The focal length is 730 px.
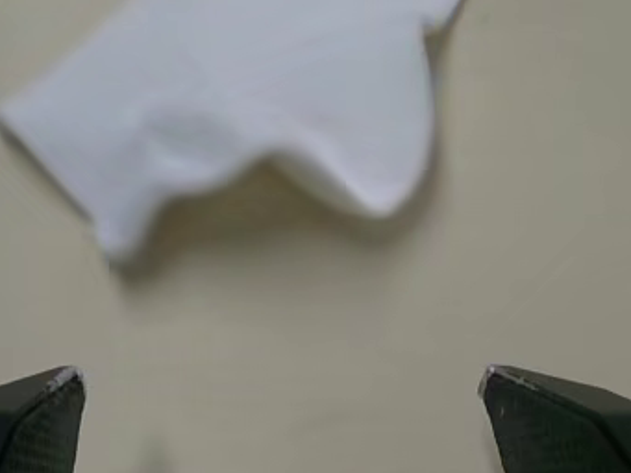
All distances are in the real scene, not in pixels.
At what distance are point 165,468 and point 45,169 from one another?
0.08 meters

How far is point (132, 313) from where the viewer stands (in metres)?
0.14

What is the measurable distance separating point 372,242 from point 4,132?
92mm

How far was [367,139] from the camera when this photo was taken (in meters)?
0.15

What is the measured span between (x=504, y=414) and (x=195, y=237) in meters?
0.08

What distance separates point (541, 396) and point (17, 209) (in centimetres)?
11.9

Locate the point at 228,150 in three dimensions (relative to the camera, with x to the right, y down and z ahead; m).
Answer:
(-0.018, -0.017, 0.150)

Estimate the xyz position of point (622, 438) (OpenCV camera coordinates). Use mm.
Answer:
(30, 20, 74)

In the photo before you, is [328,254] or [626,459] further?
[328,254]

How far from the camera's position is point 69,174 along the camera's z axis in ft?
0.51

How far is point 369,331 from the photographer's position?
0.450ft

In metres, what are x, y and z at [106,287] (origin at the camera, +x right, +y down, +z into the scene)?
(-0.043, 0.010, 0.145)

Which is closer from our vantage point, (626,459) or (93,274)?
(626,459)

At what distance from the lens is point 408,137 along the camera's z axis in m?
0.15

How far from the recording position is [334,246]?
0.15 metres

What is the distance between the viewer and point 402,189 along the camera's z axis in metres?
0.15

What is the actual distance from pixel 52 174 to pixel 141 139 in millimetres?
23

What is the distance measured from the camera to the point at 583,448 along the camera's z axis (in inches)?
3.09

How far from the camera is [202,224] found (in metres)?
0.15

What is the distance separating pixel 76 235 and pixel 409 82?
0.08 m

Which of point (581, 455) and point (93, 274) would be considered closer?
point (581, 455)
